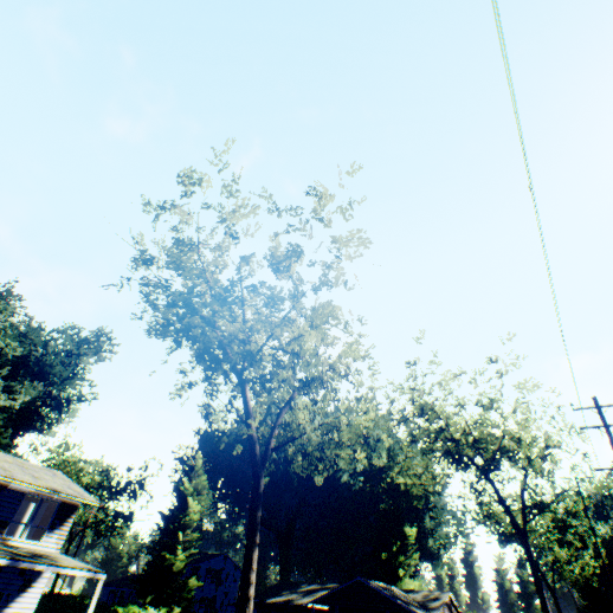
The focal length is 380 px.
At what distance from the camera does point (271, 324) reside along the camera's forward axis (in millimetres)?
21118

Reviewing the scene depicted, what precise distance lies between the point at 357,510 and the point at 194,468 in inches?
959

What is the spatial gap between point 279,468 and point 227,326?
170 ft

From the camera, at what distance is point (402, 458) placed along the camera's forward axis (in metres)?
61.4

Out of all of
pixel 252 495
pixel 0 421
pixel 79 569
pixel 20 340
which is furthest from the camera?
pixel 20 340

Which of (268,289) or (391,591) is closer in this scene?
(268,289)

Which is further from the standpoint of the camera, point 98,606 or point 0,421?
point 98,606

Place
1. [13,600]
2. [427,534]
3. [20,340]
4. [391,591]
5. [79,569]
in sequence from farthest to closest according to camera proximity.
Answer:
[427,534] → [20,340] → [391,591] → [13,600] → [79,569]

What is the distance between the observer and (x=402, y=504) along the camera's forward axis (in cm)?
6544

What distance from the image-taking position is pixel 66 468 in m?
59.2

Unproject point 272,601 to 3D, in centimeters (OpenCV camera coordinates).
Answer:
(-356, 3235, 4435)

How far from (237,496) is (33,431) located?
35.6 metres

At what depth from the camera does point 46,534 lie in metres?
24.6

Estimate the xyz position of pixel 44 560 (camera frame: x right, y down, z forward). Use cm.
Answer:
(-1307, 1264, 2038)

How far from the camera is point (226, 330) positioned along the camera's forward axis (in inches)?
720

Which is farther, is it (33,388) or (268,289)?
(33,388)

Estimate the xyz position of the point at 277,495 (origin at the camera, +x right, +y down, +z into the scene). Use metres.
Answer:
(-4.14, 27.99, 58.91)

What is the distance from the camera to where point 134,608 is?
132ft

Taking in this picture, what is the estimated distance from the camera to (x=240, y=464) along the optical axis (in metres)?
70.1

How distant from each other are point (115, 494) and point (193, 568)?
16.9 meters

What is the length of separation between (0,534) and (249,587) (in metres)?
16.3

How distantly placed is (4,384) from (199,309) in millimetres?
27644

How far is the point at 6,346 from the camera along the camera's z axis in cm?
3982
